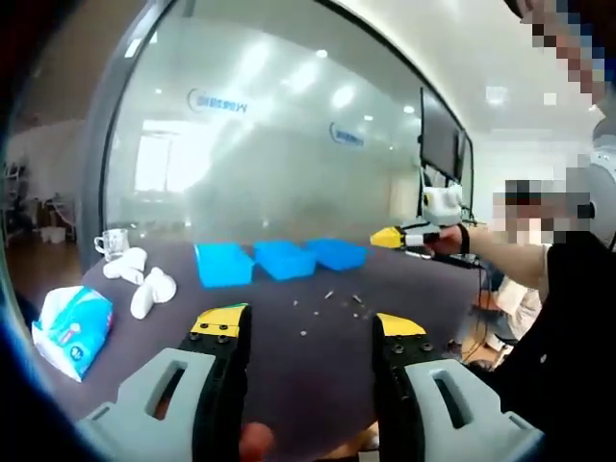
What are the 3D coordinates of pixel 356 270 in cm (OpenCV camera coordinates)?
(12.4, 13.6, 57.4)

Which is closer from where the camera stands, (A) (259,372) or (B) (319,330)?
(A) (259,372)

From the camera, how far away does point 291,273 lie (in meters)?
0.475

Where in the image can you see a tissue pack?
[67,327]

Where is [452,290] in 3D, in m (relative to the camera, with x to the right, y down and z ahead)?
(0.371, 0.177, 0.433)

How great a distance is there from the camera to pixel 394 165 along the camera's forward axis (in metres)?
1.238

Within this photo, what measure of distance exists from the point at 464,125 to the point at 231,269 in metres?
3.290

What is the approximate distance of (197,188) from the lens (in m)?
0.620

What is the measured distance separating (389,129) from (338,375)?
1341mm

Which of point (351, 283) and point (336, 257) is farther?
point (336, 257)

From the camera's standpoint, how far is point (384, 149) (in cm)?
116.1

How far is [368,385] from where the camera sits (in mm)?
170

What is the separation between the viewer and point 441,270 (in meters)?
0.596

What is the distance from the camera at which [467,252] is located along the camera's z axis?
1.096 ft

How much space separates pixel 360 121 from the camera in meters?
1.006

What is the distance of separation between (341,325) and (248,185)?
1.979ft

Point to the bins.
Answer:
(223, 263)

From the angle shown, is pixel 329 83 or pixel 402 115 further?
pixel 402 115

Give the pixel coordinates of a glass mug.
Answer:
(111, 243)

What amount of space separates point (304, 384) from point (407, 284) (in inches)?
15.84
